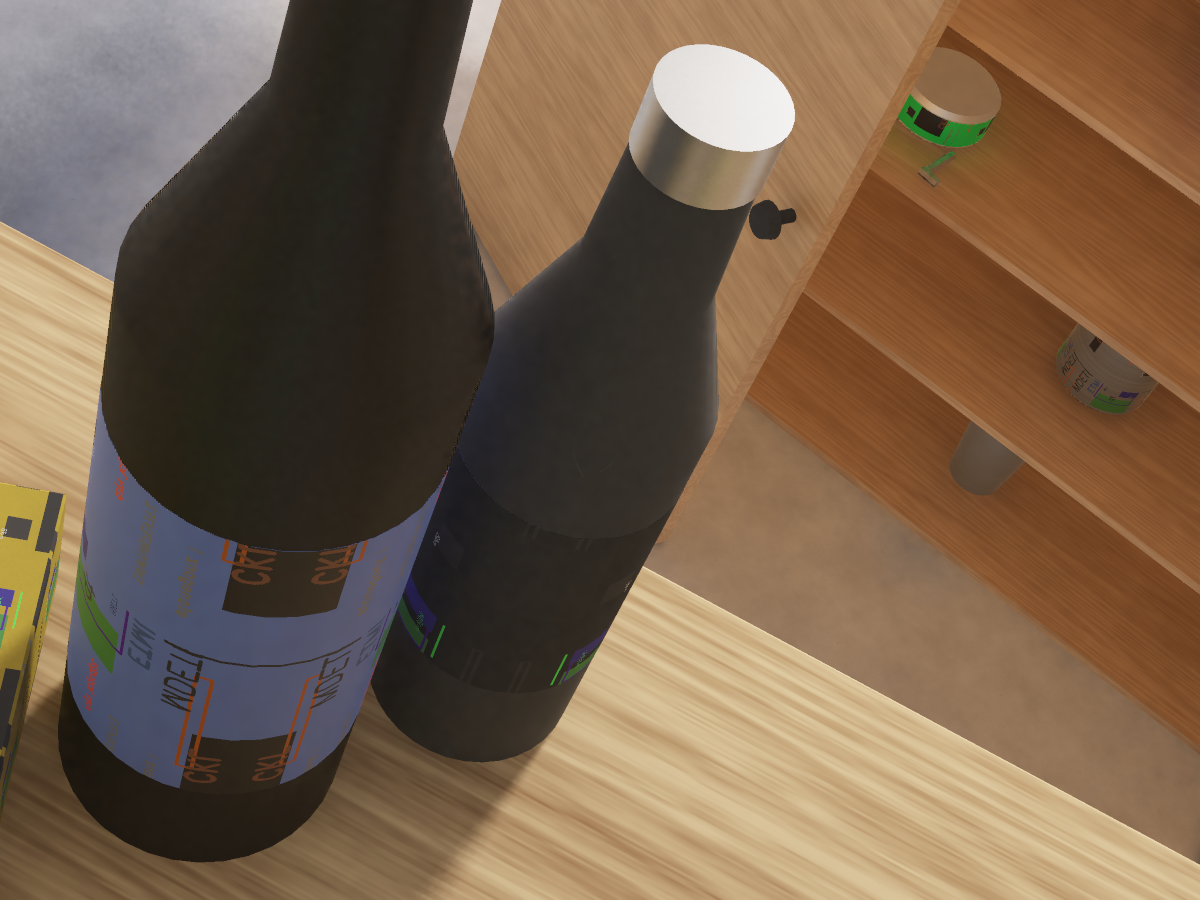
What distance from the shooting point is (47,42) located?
70.12 inches

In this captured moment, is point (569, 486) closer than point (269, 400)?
No

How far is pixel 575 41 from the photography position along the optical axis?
155.7 cm

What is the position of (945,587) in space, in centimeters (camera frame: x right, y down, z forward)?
(29.8, 11.9, 169.3)

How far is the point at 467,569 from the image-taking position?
0.49m

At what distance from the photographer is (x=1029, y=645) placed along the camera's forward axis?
5.514ft

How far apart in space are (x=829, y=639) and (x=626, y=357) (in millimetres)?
1224

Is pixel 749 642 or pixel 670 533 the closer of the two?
pixel 749 642

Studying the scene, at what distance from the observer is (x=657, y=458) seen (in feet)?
1.47

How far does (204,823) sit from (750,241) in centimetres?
96.6

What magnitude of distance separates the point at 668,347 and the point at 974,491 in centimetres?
136.2

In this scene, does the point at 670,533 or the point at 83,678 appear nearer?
the point at 83,678

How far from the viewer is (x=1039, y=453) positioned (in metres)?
1.60

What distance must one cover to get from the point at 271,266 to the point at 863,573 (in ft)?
4.47

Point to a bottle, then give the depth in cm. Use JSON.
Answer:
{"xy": [583, 423], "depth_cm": 43.9}

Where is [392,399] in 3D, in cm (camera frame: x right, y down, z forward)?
(-3.9, -1.0, 37.2)

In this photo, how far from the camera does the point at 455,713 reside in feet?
1.75

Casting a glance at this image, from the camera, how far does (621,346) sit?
1.404 ft
